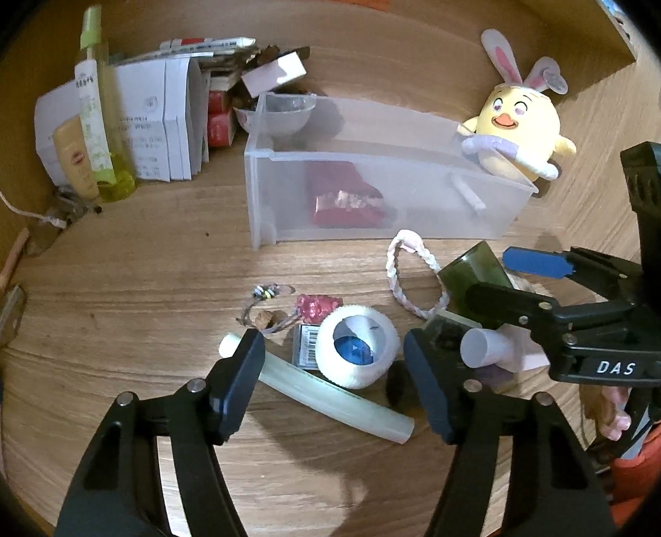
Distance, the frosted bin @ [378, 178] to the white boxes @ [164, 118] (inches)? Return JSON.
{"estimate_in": 8.1}
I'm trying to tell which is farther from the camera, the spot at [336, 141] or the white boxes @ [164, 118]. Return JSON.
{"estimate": "spot at [336, 141]"}
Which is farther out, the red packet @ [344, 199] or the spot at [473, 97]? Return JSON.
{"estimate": "spot at [473, 97]"}
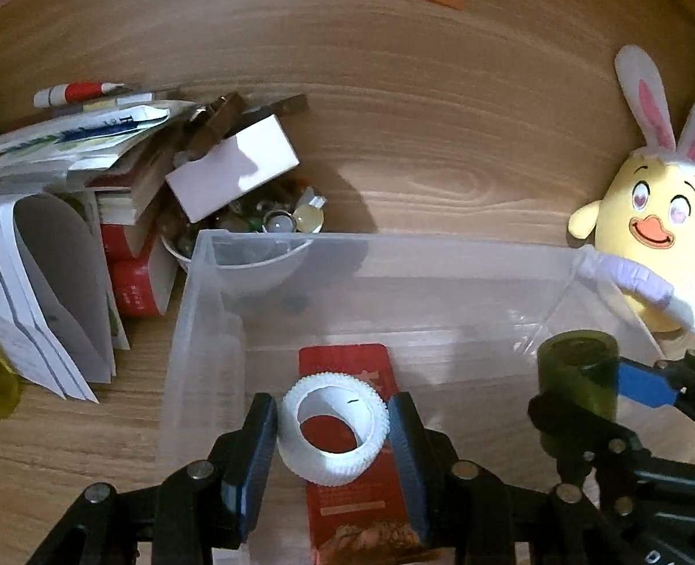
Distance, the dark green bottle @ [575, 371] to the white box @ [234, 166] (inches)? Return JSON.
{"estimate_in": 7.7}
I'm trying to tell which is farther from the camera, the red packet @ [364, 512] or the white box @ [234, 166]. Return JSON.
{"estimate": "white box"}
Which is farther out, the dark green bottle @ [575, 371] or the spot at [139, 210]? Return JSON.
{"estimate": "spot at [139, 210]"}
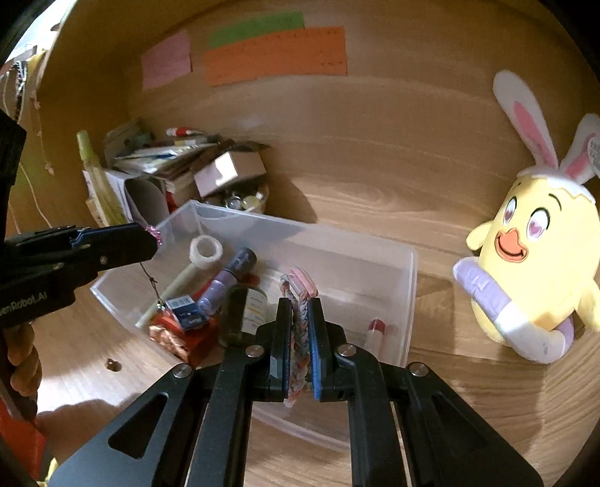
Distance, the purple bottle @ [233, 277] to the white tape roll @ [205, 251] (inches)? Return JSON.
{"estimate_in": 2.4}
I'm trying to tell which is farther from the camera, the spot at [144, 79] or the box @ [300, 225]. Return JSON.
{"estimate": "spot at [144, 79]"}
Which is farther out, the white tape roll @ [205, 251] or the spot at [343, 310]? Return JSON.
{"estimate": "white tape roll @ [205, 251]"}
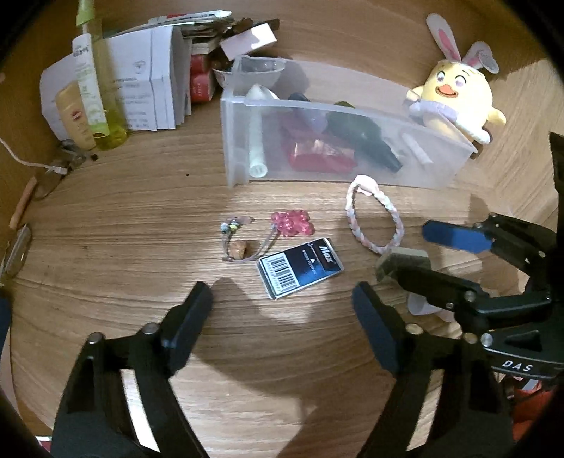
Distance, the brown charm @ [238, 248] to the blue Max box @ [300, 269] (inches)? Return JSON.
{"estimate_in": 1.6}
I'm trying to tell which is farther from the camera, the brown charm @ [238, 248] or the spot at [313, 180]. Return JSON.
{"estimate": "spot at [313, 180]"}
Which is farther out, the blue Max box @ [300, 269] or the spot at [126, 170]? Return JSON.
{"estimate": "spot at [126, 170]"}
